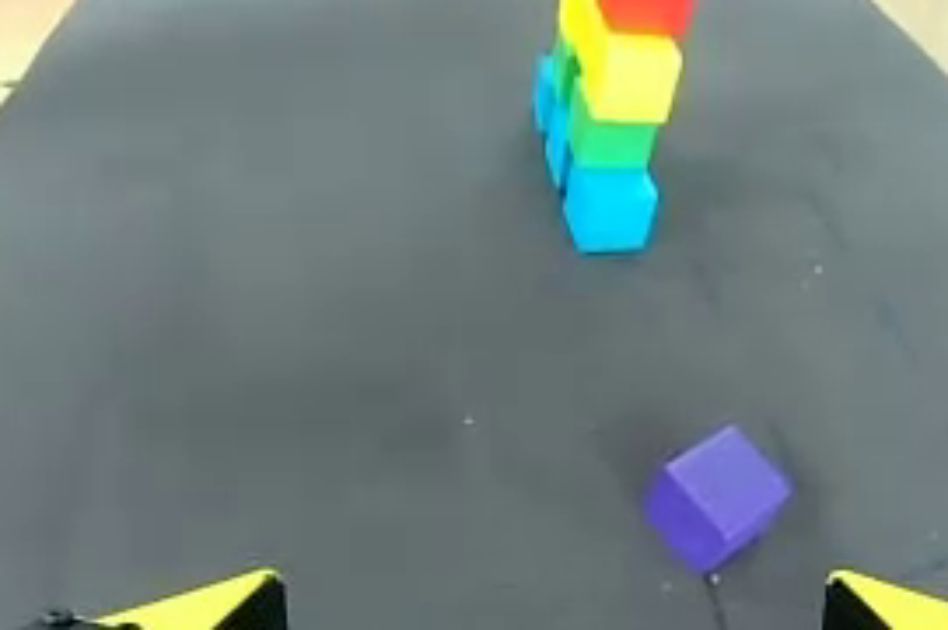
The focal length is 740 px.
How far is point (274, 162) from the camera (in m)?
0.329
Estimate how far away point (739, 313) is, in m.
0.303
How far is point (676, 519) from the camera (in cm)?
22.1
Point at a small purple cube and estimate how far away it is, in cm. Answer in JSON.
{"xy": [718, 491], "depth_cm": 21.2}
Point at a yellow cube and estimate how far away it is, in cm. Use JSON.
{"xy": [634, 71], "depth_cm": 26.7}
